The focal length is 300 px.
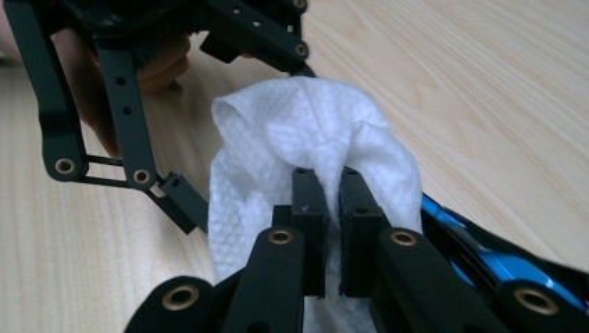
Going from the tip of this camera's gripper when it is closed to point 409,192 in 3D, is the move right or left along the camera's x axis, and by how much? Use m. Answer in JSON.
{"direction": "right", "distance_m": 0.029}

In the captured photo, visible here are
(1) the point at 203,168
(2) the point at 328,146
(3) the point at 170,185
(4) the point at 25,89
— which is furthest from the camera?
(4) the point at 25,89

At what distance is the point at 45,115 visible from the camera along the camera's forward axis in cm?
10.0

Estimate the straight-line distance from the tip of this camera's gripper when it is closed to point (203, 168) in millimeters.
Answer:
76

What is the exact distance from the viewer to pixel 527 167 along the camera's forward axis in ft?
0.521

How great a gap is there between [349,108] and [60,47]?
0.114 metres

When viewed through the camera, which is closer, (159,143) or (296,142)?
(296,142)

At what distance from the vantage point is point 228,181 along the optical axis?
105mm

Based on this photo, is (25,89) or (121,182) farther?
(25,89)

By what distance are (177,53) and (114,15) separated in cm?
4.8

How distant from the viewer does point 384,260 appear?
0.064 m

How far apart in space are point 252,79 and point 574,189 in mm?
189

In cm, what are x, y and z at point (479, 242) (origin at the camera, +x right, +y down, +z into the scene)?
(5.4, 2.2, 8.7)

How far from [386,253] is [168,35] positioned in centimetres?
13.6

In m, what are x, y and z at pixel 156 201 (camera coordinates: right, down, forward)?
(-0.055, 0.014, 0.121)

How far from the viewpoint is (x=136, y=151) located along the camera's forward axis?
107 mm

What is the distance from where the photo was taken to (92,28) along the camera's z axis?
0.100m

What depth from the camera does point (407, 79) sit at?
19.8cm

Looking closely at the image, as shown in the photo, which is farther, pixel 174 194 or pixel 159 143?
pixel 159 143

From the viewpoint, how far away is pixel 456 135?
17.1 centimetres

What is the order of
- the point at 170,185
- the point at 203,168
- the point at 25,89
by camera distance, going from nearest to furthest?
the point at 170,185 < the point at 203,168 < the point at 25,89

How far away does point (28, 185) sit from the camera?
15.9cm

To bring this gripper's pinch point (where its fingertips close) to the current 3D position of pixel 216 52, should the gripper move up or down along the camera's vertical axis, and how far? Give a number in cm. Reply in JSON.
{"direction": "up", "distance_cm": 6.4}

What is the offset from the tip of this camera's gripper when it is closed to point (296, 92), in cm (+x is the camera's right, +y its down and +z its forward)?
(-0.8, -3.6, 0.8)

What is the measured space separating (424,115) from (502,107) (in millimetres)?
49

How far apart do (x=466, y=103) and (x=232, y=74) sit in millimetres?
151

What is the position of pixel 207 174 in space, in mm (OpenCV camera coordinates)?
(-46, 4, 160)
